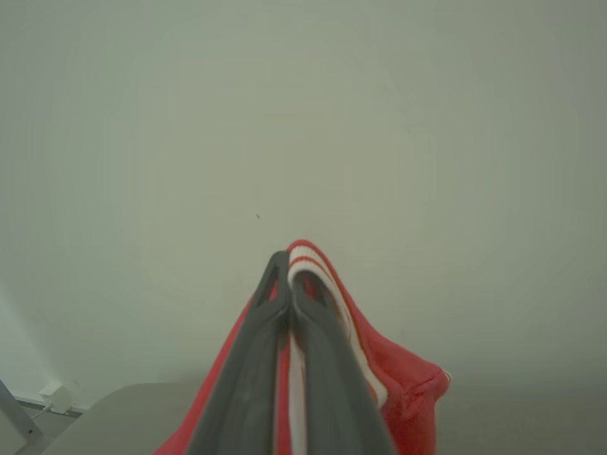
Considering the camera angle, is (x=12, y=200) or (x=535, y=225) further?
(x=12, y=200)

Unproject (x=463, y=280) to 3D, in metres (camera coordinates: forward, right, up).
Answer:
(0.438, 0.231, -0.077)

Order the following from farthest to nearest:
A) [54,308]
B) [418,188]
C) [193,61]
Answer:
[54,308] → [193,61] → [418,188]

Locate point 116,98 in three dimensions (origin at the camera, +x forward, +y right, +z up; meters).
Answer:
(0.535, -0.322, 0.222)

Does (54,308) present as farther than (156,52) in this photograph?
Yes

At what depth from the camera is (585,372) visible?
415mm

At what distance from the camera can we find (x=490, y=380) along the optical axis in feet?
1.535

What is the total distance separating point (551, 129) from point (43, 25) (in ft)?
2.611

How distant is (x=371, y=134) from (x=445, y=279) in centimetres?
23.4

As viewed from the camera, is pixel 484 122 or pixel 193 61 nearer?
pixel 484 122

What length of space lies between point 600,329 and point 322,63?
0.520 m

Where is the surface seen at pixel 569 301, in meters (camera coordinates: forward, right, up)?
(0.398, 0.360, -0.100)

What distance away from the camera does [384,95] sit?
0.404m

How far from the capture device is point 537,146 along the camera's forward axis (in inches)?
14.36

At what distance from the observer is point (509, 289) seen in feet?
1.378

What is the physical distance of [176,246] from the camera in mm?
601

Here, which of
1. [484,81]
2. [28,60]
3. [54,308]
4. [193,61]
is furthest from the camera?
[54,308]

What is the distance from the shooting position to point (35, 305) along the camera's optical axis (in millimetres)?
854

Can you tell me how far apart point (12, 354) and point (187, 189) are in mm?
1068

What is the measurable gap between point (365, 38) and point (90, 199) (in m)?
0.601

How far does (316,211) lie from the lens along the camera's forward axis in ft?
1.582

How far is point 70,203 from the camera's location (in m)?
0.663

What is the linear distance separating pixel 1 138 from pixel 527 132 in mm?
994
